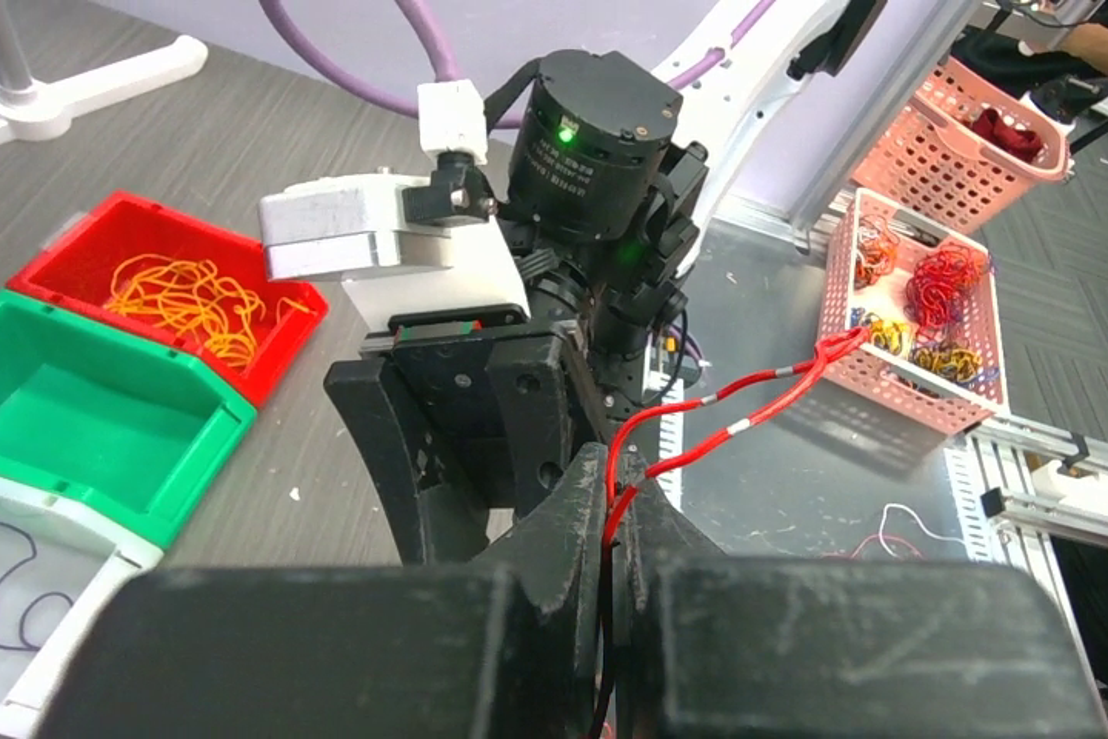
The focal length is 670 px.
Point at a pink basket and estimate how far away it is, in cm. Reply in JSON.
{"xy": [931, 165], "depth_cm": 96.1}
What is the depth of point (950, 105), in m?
1.02
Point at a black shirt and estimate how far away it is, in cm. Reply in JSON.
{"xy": [985, 53], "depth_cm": 106.2}
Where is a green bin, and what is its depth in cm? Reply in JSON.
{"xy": [106, 422], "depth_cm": 51.3}
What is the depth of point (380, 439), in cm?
22.2
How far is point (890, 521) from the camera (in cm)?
70.6
